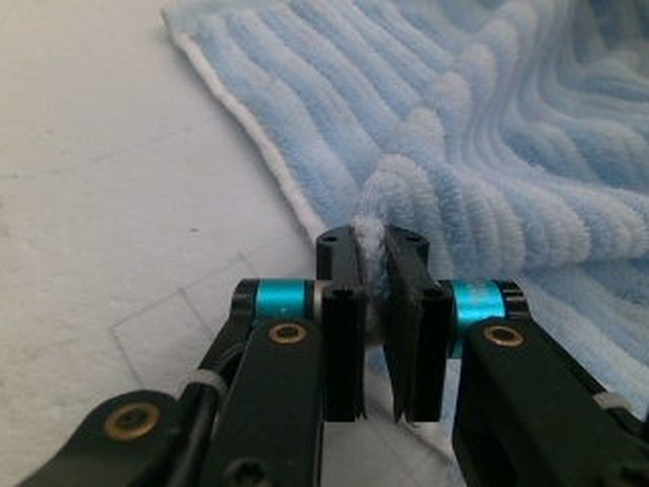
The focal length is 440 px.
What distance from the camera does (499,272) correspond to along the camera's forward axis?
0.426ft

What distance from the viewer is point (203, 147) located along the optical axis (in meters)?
0.154

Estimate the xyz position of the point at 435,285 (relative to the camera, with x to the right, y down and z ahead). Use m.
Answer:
(0.020, 0.008, 0.080)

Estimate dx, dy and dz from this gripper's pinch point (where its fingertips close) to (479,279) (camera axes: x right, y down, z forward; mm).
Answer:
(36, 3, 16)

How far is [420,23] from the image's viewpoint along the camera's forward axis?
8.57 inches

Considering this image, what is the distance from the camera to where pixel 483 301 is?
81 millimetres

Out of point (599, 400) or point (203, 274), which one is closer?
point (599, 400)

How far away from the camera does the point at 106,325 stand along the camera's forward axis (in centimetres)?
11.1

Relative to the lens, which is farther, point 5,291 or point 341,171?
point 341,171

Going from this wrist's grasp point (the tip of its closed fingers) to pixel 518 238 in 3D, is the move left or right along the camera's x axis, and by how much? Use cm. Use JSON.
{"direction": "right", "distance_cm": 4.6}

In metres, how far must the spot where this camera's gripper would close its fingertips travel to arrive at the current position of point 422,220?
0.026

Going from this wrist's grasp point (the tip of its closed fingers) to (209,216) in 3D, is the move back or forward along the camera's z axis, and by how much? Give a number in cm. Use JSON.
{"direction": "forward", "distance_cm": 2.3}

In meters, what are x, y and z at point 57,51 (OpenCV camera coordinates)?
(-0.104, -0.075, 0.170)

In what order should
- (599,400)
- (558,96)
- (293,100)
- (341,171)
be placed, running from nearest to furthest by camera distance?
1. (599,400)
2. (341,171)
3. (293,100)
4. (558,96)

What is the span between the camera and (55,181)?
0.440 ft

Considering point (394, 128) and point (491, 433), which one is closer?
point (491, 433)

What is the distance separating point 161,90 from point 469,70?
0.399 ft

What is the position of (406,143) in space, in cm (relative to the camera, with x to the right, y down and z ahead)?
(2.7, -3.3, 14.5)

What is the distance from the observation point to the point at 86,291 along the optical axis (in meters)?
0.116

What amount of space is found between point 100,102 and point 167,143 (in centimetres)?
3.2

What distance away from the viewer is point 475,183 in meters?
0.134

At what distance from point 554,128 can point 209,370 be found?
7.17 inches

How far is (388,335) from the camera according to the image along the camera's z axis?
0.093m

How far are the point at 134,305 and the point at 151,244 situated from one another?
2.0 cm

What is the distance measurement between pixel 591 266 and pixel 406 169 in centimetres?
6.8

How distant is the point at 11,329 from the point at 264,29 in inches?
6.10

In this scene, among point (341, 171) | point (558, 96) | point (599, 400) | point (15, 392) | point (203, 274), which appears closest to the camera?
point (599, 400)
